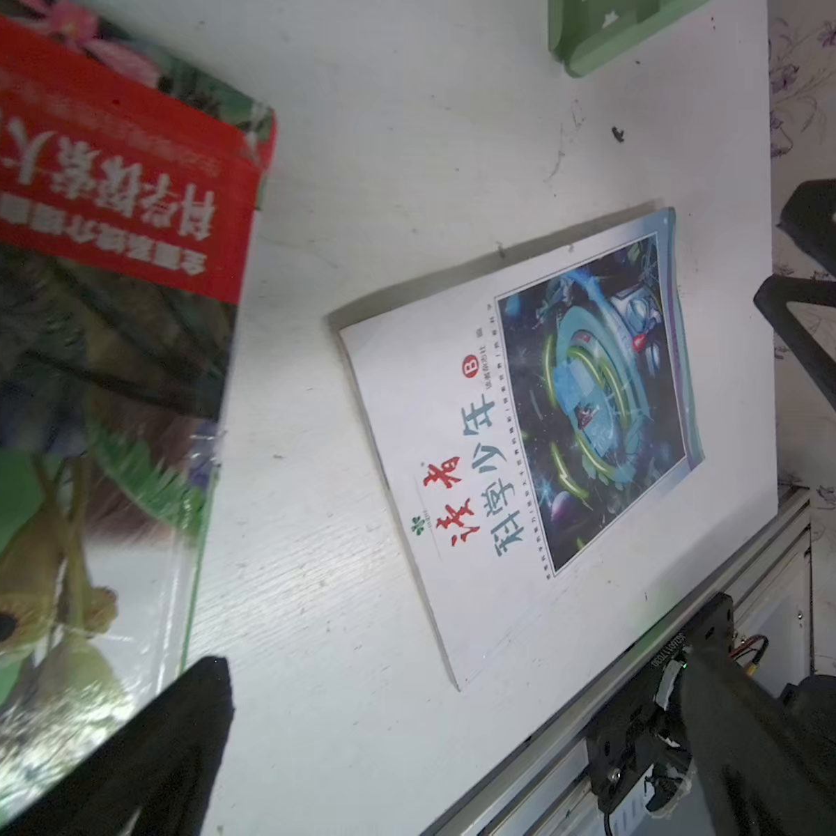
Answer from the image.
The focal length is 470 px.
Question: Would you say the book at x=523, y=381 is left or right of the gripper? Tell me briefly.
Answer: Right!

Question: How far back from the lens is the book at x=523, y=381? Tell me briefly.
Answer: Estimated at 268 mm.

